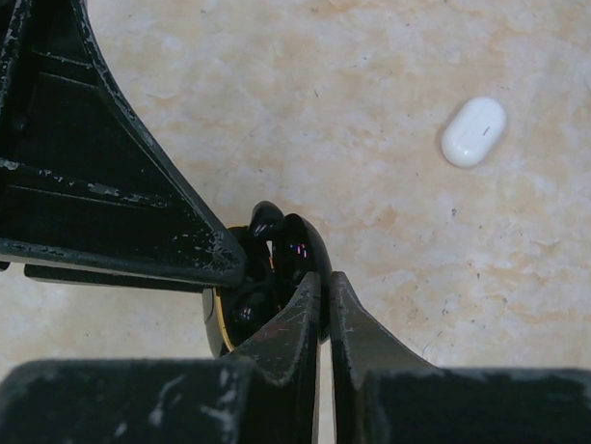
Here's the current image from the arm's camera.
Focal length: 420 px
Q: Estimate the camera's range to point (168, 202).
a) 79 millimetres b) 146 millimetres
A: b)
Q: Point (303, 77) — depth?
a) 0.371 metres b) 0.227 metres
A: a)
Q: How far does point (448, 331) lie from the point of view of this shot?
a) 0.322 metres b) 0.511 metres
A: a)
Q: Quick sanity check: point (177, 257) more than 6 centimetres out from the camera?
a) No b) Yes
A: b)
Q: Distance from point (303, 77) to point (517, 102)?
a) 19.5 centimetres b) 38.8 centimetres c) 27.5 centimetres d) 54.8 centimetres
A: a)
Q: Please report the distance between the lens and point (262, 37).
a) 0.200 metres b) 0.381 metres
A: b)
